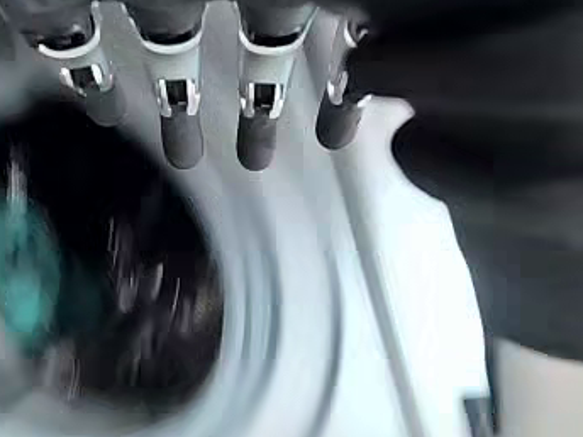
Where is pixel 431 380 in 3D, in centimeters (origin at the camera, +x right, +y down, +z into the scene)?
(7.2, 8.4, 27.9)

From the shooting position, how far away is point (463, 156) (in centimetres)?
7.0

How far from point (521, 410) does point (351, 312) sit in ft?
0.618

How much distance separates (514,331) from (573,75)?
39 mm

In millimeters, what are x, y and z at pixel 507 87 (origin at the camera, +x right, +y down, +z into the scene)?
(22, -13, 59)

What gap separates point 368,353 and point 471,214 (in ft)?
0.730

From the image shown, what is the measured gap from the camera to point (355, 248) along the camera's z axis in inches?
11.04

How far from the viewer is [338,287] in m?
0.285

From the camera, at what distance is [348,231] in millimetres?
281

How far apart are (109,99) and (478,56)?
16.0 cm

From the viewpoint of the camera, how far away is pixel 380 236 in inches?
10.90

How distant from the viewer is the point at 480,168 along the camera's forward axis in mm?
68

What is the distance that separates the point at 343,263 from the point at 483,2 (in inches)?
9.07

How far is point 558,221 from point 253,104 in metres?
0.164

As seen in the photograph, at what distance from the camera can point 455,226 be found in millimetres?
81

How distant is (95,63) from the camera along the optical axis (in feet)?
0.506

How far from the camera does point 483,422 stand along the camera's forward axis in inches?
10.93

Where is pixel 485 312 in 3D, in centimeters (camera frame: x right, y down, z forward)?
(3.1, 1.5, 8.8)
